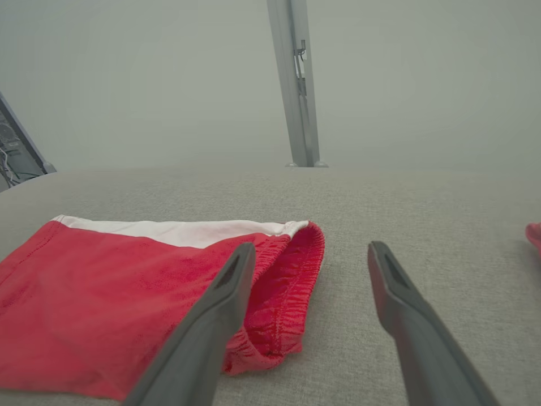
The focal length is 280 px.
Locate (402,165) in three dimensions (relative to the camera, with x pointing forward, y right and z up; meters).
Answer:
(0.594, 0.294, 0.085)

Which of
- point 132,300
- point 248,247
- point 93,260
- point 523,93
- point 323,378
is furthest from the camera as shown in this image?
point 523,93

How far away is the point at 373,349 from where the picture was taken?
0.520 ft

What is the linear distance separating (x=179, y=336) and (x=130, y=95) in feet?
2.752

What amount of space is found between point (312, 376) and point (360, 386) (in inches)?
1.05

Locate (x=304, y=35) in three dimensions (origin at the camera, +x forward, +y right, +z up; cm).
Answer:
(54.2, 6.7, 33.2)

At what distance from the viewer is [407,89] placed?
0.511m

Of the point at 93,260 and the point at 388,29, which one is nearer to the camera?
the point at 93,260

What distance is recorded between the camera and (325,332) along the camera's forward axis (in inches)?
6.86

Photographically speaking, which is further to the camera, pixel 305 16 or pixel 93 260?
pixel 305 16

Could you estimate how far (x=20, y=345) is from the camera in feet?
0.647

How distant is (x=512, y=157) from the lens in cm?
48.8

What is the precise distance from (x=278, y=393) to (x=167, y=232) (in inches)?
6.67

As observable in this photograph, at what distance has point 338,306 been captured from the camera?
187 millimetres

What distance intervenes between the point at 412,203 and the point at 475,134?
0.367 meters

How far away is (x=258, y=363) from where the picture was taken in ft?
0.481

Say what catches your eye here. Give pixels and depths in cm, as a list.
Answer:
- red garment (86,294): 20.9 cm

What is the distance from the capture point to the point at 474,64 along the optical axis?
444mm
